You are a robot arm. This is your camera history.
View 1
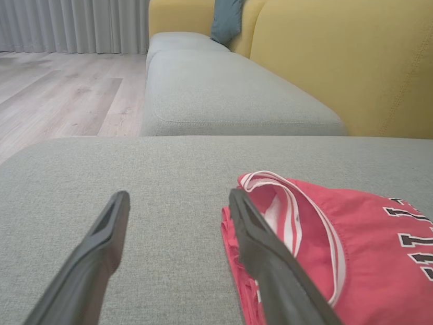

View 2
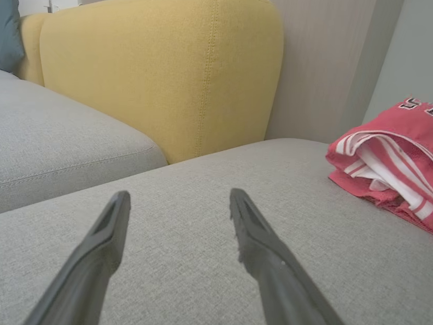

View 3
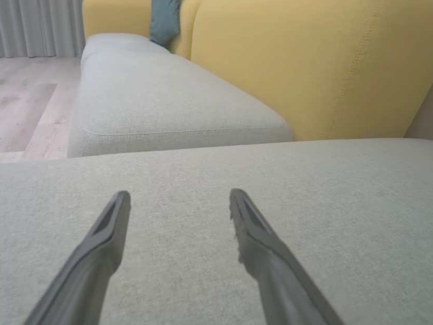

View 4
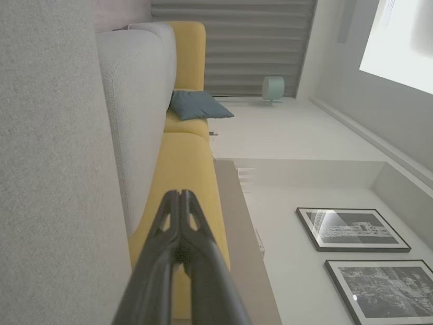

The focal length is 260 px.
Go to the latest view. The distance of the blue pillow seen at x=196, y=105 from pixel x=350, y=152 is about 144.8 centimetres.
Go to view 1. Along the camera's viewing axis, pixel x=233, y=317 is 19.8 centimetres out.
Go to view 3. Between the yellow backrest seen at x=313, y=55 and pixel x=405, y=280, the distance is 59.6 centimetres.
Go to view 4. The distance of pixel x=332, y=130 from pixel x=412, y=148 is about 74.6 centimetres.
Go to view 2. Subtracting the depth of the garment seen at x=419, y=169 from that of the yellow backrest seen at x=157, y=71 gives 29.4 centimetres.
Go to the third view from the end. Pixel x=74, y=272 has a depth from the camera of 5.9 centimetres.
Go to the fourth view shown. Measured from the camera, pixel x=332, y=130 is 295.2 centimetres away.
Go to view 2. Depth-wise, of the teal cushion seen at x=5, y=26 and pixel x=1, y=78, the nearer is pixel x=1, y=78.
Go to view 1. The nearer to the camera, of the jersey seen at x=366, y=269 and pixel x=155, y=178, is the jersey seen at x=366, y=269.
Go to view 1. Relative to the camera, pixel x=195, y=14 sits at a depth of 250.2 centimetres.
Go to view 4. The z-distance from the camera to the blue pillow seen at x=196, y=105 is 200.9 centimetres.
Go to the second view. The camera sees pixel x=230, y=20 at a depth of 52.9 centimetres.
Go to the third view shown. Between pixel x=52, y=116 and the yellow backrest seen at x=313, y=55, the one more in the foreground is the yellow backrest seen at x=313, y=55.
